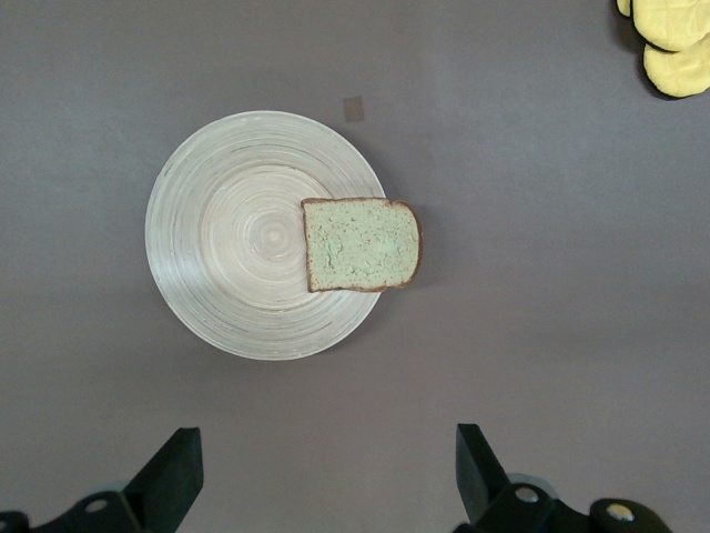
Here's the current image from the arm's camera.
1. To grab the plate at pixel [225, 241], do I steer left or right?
Left.
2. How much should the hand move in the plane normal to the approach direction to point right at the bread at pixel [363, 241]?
Shift 0.6 inches to the right and 2.6 inches up.
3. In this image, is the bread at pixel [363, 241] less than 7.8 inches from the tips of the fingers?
No
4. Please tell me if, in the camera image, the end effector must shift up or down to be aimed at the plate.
Up, as the camera sees it.
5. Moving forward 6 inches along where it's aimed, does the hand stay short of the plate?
Yes
